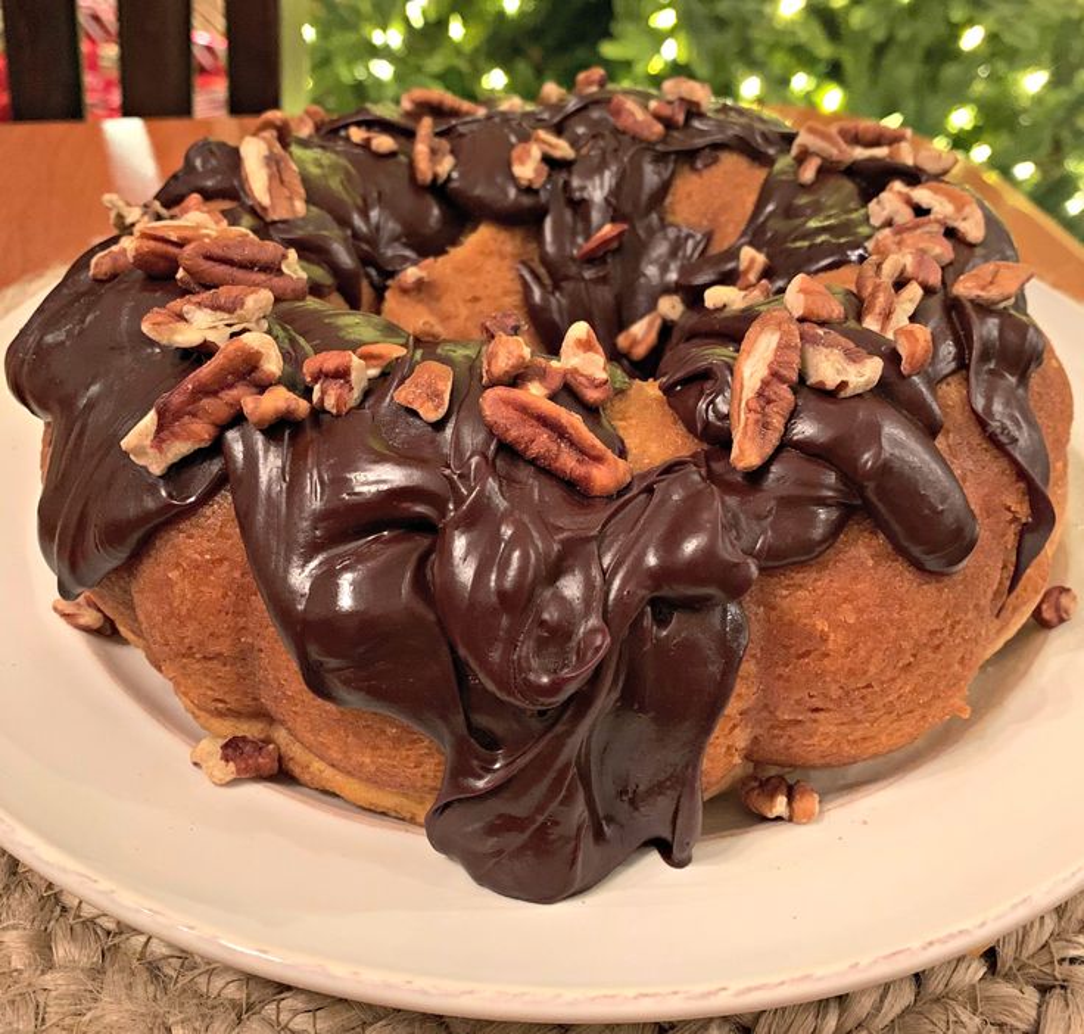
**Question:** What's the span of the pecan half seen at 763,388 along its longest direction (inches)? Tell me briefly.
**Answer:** The estimate for the length of the pecan half seen at 763,388 is 1.2 inches.

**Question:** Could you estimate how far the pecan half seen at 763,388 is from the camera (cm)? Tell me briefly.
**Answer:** Along the camera's viewing axis, the pecan half seen at 763,388 is 34.8 centimeters out.

